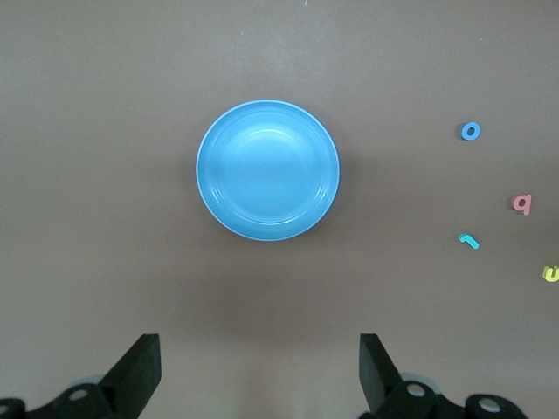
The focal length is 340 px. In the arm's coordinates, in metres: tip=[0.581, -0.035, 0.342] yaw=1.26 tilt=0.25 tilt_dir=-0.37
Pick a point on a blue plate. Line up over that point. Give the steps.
Blue plate: pixel (266, 170)
Going straight down, the gripper lands at: (277, 177)
Error right in the picture ≈ -0.016 m
Error up in the picture ≈ 0.010 m
Picture right, in the arm's axes = (cos(yaw), sin(yaw)) = (cos(1.26), sin(1.26)) = (0.306, 0.952)
Picture up, in the arm's axes = (-sin(yaw), cos(yaw)) = (-0.952, 0.306)
Move = error right × picture right + error up × picture up = -0.016 × (0.306, 0.952) + 0.010 × (-0.952, 0.306) = (-0.014, -0.012) m
New position = tip + move = (0.581, -0.035) + (-0.014, -0.012) = (0.567, -0.047) m
Length of the move = √((-0.014)² + (-0.012)²) = 0.018 m
Lined up before the move (within 0.02 m)? 0.018 < 0.02, so yes
